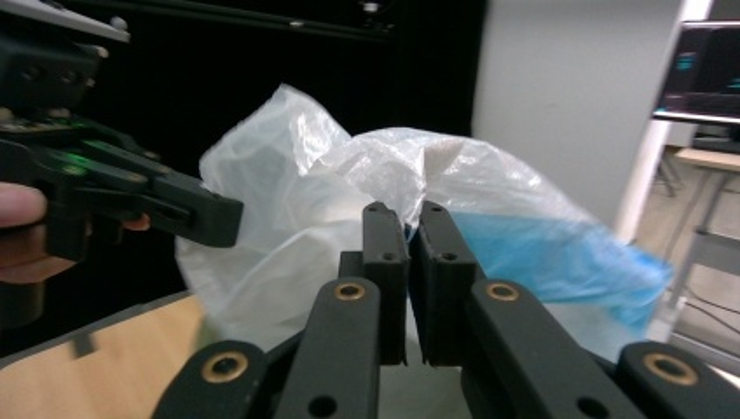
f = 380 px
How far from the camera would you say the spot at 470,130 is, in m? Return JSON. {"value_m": 1.934}
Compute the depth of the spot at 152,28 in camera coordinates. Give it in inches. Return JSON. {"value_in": 38.3}
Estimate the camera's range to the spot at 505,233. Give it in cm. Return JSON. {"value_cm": 14.3}
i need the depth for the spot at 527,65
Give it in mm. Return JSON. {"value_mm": 1717}
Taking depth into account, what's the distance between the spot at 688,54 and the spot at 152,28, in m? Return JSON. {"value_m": 1.807}
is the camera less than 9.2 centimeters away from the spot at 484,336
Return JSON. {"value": true}
